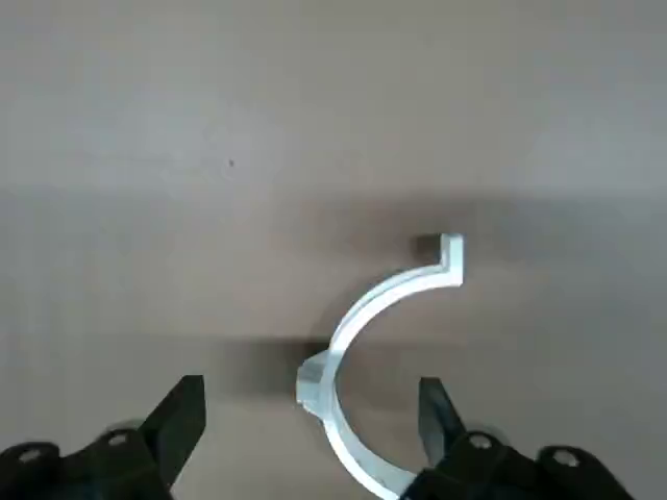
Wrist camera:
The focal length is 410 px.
1. What distance is the surface at column 411, row 259 from the camera at?
About 193 millimetres.
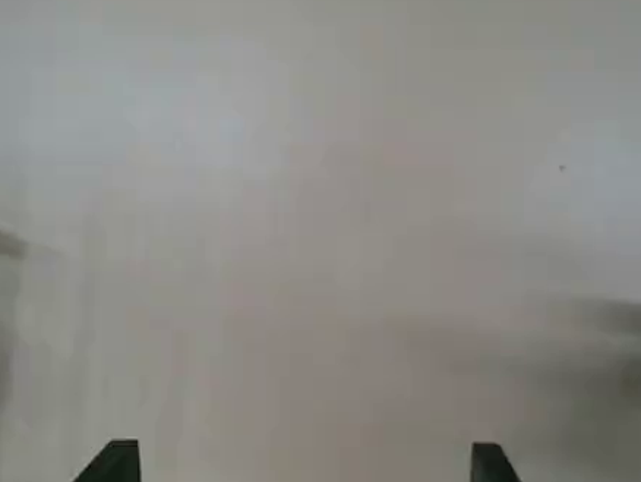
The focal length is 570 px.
2. What distance is the surface at column 117, row 151 from the camera at?
About 573 millimetres.
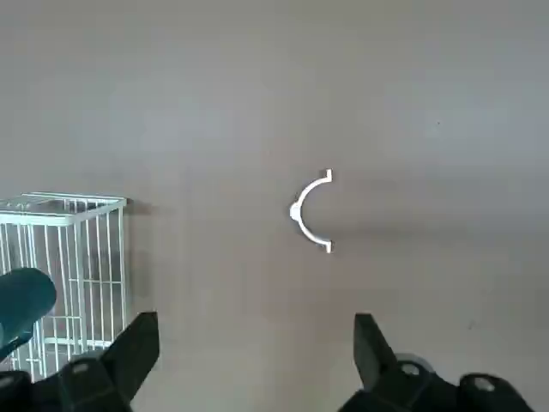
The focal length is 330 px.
3. What distance is the surface at column 444, row 268 from the camera at?
About 625 millimetres.
